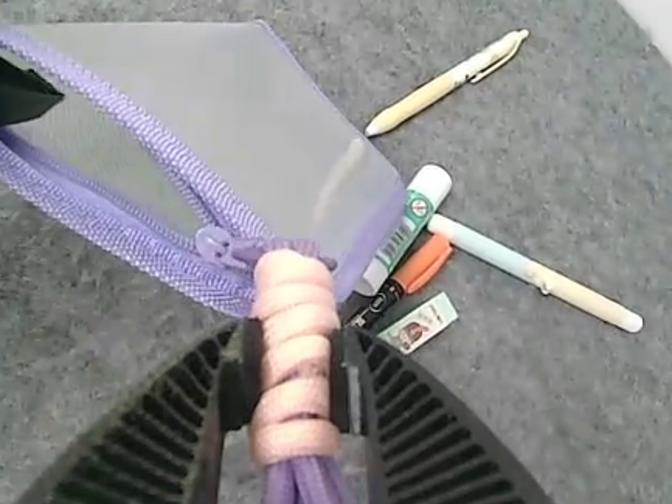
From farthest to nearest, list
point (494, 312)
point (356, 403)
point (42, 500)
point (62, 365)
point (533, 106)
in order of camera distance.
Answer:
point (533, 106) > point (494, 312) > point (62, 365) > point (356, 403) > point (42, 500)

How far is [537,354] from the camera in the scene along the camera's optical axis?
383 mm

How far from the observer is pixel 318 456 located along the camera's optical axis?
0.384ft

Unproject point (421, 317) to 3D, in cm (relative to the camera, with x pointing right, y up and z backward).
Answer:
(4.3, -3.3, -35.1)

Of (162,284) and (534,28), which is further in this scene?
(534,28)

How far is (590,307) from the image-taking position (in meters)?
0.398

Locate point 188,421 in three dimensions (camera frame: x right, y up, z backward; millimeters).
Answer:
(-21, -24, -102)

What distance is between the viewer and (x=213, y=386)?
109 millimetres

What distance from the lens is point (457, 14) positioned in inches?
17.27

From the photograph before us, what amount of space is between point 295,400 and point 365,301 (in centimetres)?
23.7

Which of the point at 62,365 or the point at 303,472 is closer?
the point at 303,472

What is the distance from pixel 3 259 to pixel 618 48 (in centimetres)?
40.4

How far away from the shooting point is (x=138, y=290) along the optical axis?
32.4cm

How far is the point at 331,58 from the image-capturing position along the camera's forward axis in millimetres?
397

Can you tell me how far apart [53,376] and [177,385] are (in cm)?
22.2

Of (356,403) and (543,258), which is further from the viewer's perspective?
(543,258)

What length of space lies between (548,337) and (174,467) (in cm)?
32.9

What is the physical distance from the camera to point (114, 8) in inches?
14.25

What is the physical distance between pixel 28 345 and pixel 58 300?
0.073 feet

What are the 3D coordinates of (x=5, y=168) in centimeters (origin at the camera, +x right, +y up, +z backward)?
(-9.4, 2.4, -20.0)

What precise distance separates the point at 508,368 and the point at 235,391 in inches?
11.18

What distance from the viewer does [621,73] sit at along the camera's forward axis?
1.541 ft

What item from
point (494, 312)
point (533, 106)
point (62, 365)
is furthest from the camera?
point (533, 106)
